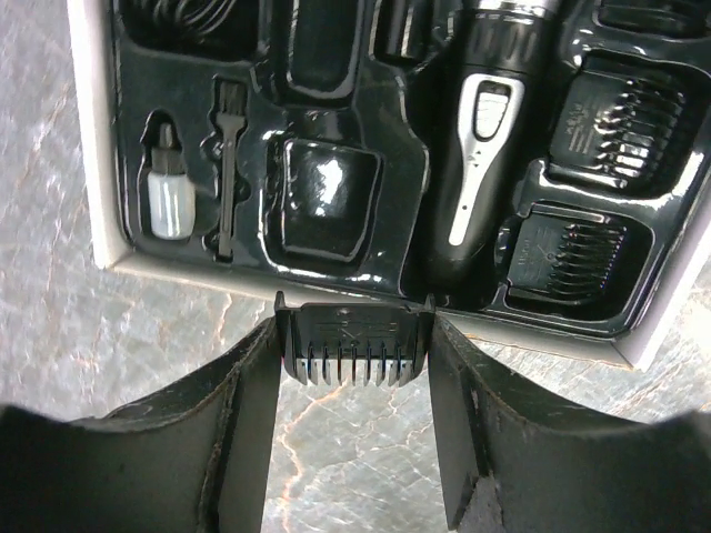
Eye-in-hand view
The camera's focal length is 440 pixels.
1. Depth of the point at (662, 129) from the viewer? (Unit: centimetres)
That's 17.7 centimetres.
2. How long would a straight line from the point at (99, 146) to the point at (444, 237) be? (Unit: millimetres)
About 163 millimetres, straight-line.
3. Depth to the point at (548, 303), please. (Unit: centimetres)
I'd say 21.1 centimetres.
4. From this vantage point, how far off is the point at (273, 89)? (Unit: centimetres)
Somewhere near 19.6 centimetres.
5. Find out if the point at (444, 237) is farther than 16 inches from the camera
no
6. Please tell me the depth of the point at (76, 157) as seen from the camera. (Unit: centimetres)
I'd say 25.8 centimetres.
